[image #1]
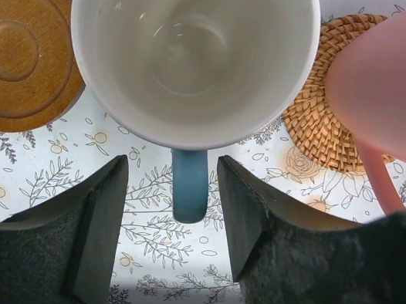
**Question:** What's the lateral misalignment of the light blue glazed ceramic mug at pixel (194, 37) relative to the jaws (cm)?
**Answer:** Right 1.4 cm.

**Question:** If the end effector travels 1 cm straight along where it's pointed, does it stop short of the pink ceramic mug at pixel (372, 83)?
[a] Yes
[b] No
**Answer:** a

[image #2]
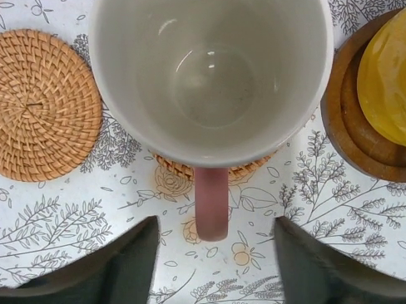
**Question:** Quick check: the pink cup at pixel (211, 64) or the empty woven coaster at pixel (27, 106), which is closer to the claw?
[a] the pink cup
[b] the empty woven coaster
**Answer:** a

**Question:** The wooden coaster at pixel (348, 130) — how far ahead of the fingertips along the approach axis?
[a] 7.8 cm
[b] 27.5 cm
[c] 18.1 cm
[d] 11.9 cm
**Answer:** a

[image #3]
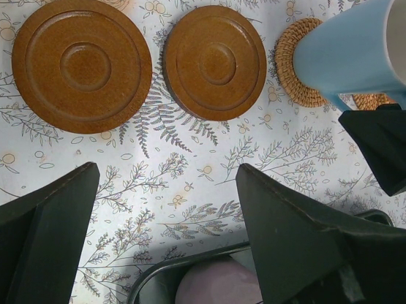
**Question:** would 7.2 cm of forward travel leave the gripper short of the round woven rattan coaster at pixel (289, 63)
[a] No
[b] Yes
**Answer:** b

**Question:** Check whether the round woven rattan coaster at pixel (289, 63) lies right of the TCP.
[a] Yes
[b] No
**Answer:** a

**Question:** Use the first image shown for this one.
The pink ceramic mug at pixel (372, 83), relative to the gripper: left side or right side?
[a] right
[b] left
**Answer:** a

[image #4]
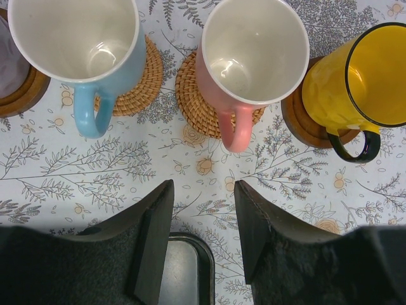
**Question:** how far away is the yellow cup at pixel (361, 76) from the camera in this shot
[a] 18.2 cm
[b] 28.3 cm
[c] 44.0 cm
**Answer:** b

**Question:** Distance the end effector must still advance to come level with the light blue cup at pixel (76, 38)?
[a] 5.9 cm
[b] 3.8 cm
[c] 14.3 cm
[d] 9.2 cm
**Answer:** c

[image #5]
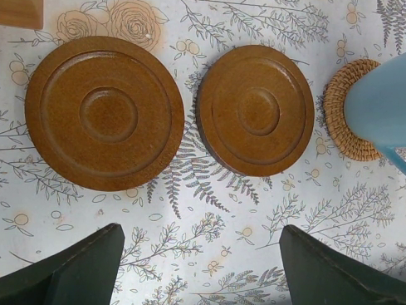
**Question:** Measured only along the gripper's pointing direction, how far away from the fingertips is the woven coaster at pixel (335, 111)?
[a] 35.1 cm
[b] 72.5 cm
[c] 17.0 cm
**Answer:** c

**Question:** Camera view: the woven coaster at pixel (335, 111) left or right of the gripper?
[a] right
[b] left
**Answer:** a

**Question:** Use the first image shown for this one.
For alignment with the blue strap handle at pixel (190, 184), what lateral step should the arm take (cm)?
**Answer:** Right 0.7 cm.

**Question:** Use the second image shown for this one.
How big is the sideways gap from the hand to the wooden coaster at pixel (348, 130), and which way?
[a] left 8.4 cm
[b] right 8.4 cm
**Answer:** b

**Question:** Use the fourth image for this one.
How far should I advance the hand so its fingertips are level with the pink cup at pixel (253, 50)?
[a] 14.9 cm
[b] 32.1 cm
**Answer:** a

